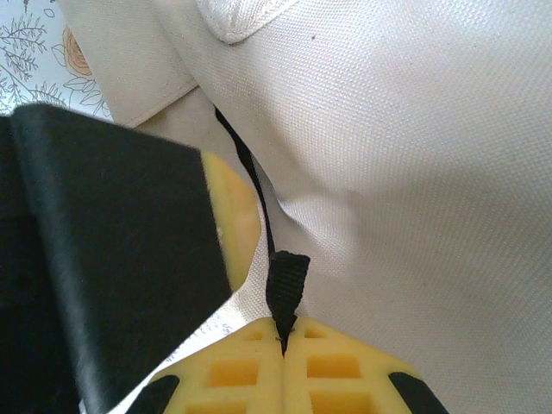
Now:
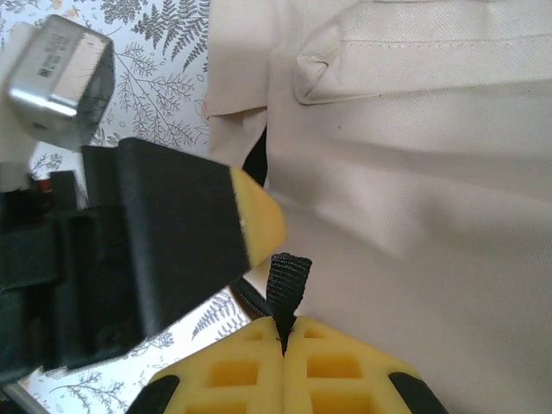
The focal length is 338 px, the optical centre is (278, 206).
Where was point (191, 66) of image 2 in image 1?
[32, 1]
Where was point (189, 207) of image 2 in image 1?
moved
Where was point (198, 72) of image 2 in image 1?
[45, 6]
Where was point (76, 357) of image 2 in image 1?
moved
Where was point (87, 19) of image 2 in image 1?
out of view
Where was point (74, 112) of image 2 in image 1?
moved
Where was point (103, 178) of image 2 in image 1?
moved
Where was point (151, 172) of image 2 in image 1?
moved
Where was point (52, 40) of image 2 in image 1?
moved
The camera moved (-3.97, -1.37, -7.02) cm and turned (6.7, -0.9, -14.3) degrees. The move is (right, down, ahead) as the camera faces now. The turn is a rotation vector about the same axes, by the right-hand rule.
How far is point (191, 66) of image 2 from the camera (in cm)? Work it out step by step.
Match in image 1: (32, 1)
Lens distortion: small
Without the rotation = (32, 1) rotated by (-6.7, 0.9, 14.3) degrees = (105, 5)
Shift in x = 105 − 191 = -86 px
Pixels from centre = 105 − 278 = -173 px
Depth = (focal length × move right − pixels from centre × move ahead) / shift = (338 × (-3.97) − (-173) × (-7.02)) / (-86) = (-1341.86 − 1214.46) / (-86) = -2556.32 / (-86) = 29.7 cm
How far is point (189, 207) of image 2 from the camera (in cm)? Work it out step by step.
Match in image 1: it moved, so can't triangulate
Depth ≈ 10.7 cm
